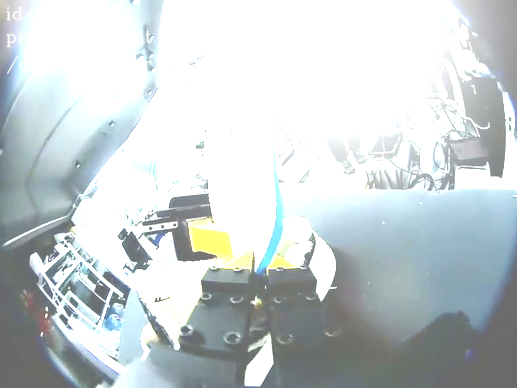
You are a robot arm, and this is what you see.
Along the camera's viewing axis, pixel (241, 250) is 11.7 centimeters out.
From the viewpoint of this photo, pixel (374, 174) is 85.5 centimeters away.
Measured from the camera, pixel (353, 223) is 16.4 centimeters away.
